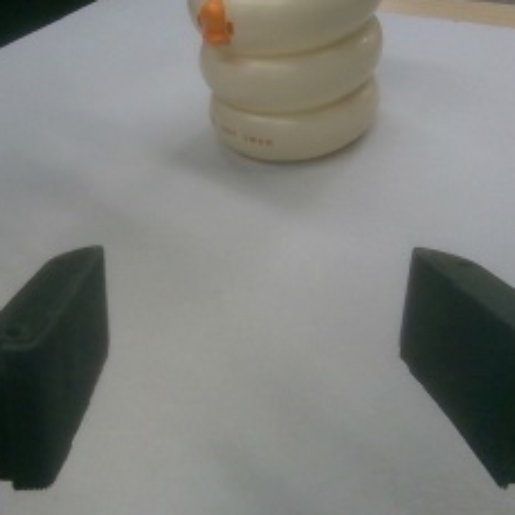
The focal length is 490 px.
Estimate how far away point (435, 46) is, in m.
0.362
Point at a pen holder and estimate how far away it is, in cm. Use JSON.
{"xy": [288, 25], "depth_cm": 22.8}
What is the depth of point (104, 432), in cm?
18.7
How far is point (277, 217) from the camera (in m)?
0.258
